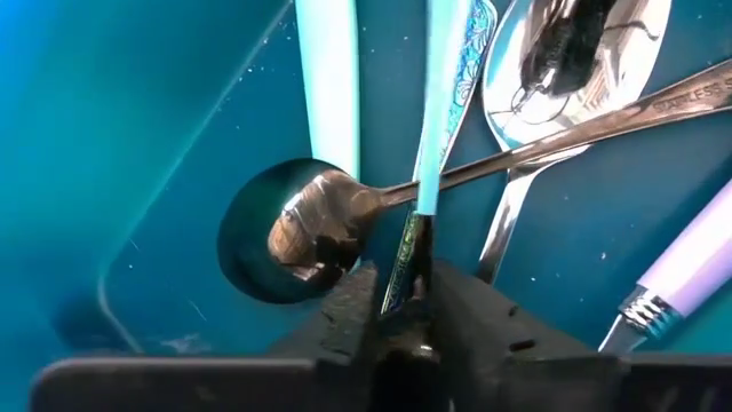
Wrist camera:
To line the gripper up with the blue bin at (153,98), it should move 0.082 metres to the left and 0.048 metres up.
Along the gripper's own axes, the teal-handled utensil at (326,17) is offset from the fingertips by 0.024 metres to the left, 0.072 metres up and 0.032 metres forward.
Counting only the direction the gripper points, the blue bin is ahead of the jaw tips by 0.032 metres.
